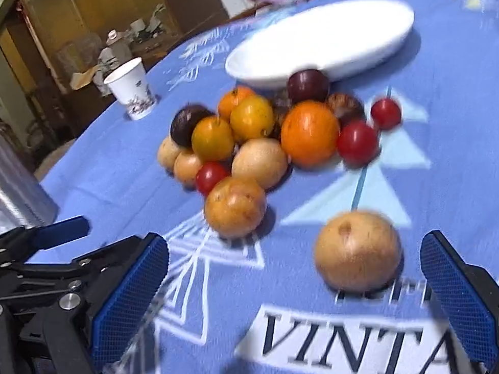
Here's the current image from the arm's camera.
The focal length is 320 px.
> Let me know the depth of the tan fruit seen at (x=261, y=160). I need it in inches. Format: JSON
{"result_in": 9.2}
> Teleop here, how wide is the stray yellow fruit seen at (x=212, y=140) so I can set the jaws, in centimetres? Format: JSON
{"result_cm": 3.6}
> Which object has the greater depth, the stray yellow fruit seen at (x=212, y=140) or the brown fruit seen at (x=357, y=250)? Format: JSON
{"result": "stray yellow fruit"}
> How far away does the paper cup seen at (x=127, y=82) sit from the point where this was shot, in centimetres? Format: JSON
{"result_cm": 43.5}
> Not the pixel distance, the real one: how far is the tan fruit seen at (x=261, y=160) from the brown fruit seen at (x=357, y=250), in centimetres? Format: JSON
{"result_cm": 11.4}
